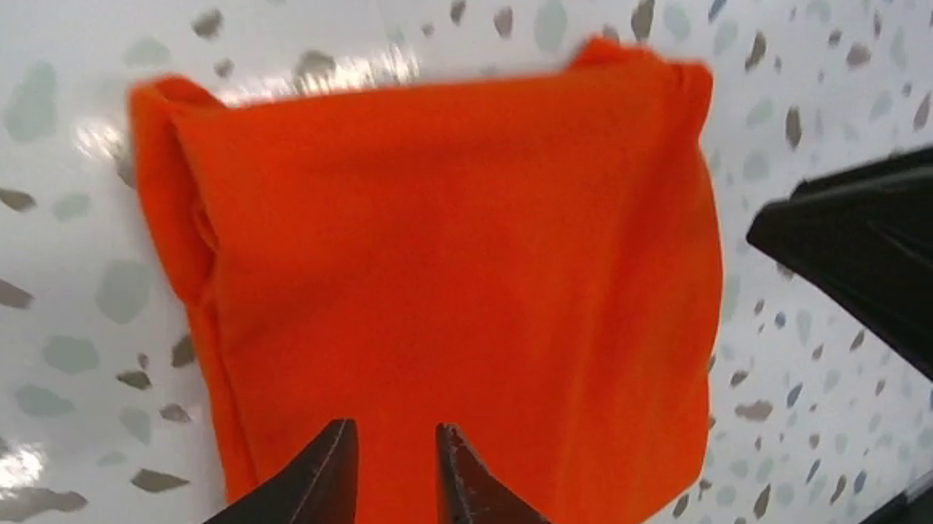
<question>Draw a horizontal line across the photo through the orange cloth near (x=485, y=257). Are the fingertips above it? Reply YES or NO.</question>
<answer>NO.</answer>
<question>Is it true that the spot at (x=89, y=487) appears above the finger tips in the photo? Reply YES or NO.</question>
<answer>NO.</answer>
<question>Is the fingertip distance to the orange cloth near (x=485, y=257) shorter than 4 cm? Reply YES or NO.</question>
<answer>NO.</answer>
